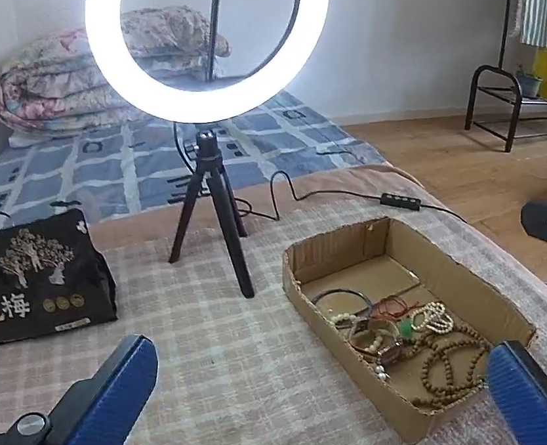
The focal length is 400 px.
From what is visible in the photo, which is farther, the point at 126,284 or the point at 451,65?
the point at 451,65

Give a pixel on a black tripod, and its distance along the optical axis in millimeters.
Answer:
(228,230), 489 millimeters

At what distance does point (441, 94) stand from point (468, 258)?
185.7 cm

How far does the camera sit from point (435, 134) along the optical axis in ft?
6.227

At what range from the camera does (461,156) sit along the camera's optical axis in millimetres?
1666

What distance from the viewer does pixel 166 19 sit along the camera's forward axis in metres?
1.051

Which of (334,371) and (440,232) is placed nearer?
(334,371)

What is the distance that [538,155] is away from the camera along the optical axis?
1703 millimetres

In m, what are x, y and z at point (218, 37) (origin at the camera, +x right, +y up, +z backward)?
(-0.179, 0.565, -1.148)

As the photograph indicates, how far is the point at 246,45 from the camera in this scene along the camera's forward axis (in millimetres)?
1633

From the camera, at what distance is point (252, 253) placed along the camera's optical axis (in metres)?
0.569

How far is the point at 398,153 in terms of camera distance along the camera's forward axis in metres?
1.685

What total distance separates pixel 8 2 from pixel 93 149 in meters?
0.839

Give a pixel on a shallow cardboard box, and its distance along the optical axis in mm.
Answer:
(488, 298), 393 mm

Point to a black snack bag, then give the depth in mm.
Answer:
[19,281], 404 mm

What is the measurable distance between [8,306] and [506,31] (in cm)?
208.7

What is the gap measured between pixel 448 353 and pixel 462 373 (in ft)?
0.101

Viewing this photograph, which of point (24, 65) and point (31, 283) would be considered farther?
point (24, 65)

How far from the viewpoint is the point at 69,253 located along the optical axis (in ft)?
1.351

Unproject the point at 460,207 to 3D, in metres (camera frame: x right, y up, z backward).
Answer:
(0.639, 0.052, -1.288)
